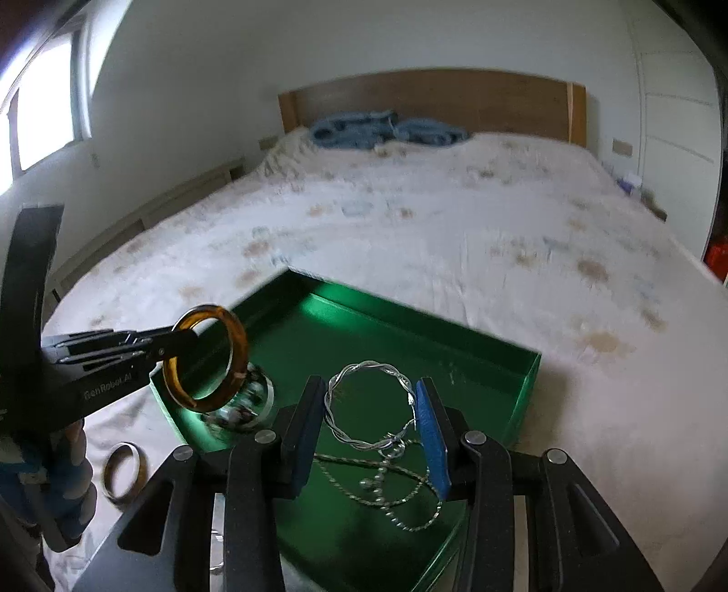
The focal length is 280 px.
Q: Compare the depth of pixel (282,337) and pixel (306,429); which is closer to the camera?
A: pixel (306,429)
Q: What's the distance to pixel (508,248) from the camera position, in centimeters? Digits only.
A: 38.0
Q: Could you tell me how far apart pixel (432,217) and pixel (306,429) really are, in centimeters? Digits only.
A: 48.4
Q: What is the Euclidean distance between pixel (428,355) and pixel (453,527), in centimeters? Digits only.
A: 15.2
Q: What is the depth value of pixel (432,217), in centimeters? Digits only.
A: 49.6
